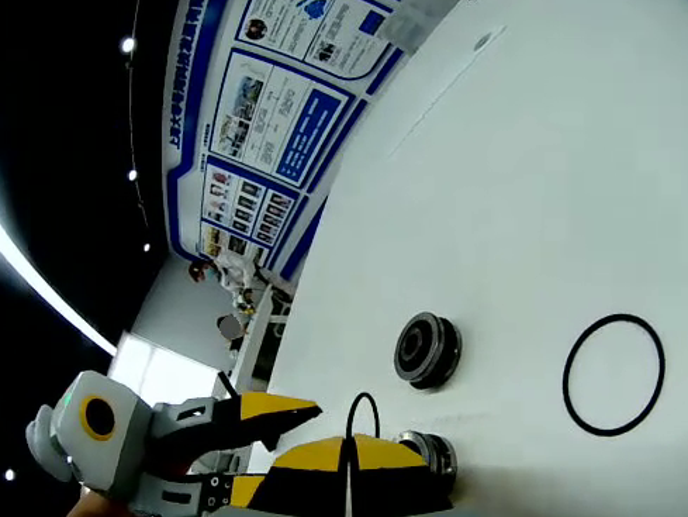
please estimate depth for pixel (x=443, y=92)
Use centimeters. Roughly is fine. about 37cm
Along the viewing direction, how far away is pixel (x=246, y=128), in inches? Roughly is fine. about 95in
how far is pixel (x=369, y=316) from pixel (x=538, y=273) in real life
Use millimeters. about 188mm
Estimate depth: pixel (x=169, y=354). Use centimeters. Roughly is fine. about 354cm
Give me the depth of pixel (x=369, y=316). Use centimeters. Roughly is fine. about 29cm
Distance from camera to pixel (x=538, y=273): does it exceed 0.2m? no
